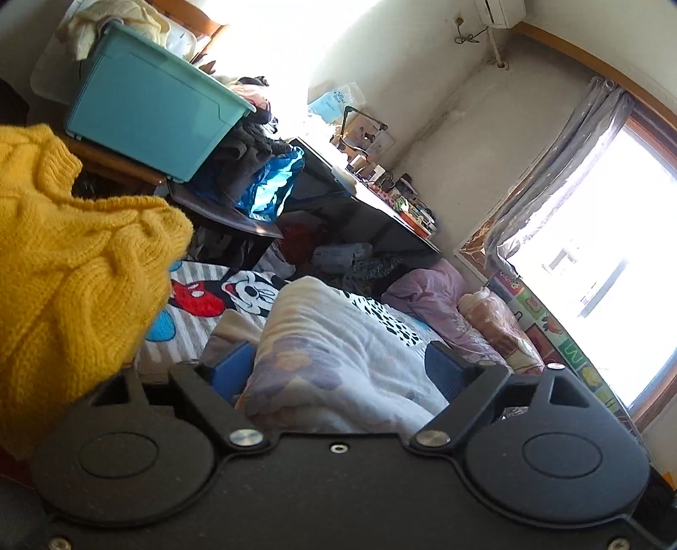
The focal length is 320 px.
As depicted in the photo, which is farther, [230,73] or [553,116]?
[553,116]

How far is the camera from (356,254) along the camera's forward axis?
1.58 meters

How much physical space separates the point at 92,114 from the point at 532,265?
5.999 feet

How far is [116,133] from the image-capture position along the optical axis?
0.55m

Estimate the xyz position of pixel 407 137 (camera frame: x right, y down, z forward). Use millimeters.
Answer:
(423, -843, 1819)

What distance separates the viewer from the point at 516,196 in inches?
53.09

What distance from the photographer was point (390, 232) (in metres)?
1.83

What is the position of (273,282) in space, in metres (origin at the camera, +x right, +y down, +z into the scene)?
(-0.115, 0.017, 0.540)

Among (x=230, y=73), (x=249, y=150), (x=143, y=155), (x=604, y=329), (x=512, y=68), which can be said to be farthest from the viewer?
(x=512, y=68)

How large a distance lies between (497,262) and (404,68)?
1117 mm

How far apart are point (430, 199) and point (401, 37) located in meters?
0.95

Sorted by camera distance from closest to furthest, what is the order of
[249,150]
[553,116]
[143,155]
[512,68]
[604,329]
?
1. [143,155]
2. [249,150]
3. [604,329]
4. [553,116]
5. [512,68]

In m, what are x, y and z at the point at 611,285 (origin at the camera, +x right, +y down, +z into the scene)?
(1.416, 0.068, 1.191)

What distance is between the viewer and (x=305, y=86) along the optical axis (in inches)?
45.69

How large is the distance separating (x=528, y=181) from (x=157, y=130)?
1.57 metres

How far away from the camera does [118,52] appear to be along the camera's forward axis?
1.381 ft

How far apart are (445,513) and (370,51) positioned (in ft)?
5.27

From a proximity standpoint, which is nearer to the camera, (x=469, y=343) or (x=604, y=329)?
(x=469, y=343)

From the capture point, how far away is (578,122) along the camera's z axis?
121.7 cm

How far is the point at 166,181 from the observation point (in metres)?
0.74

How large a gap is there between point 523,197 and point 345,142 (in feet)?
3.00

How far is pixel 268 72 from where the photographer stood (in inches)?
38.81
